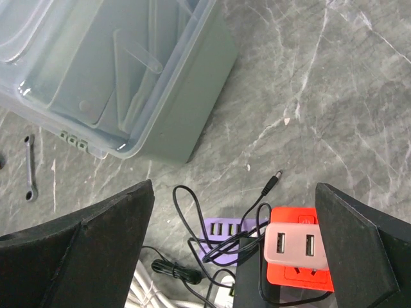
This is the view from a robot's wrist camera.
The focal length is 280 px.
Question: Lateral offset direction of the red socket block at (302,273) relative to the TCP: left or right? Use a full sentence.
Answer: Horizontally, the red socket block at (302,273) is offset from the gripper to the right.

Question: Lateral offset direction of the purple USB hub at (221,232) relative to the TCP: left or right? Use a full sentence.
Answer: Horizontally, the purple USB hub at (221,232) is offset from the gripper to the left.

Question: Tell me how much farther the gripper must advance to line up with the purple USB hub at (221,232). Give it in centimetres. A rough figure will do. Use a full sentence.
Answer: In the pointing direction, the distance still to close between the jaws and the purple USB hub at (221,232) is 5 centimetres.

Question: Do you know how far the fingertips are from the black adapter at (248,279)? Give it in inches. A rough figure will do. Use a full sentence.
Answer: The gap from the gripper tips to the black adapter at (248,279) is around 5 inches.

